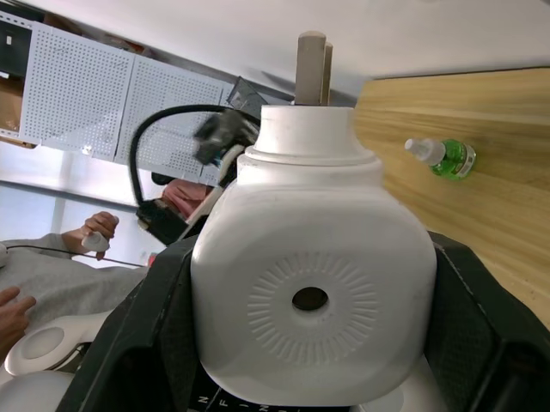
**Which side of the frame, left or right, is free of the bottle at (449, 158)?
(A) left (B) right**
A

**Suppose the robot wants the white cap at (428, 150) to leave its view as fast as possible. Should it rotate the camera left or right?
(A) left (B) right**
A

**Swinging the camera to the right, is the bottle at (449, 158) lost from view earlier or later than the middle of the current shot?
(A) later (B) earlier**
A

